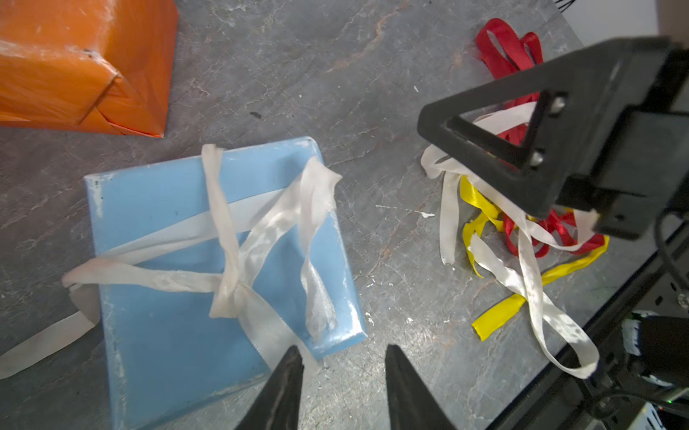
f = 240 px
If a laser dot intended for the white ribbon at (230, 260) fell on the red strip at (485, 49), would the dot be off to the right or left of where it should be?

right

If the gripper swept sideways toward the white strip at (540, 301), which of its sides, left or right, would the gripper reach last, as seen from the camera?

right

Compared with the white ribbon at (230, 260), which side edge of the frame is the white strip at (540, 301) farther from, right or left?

left

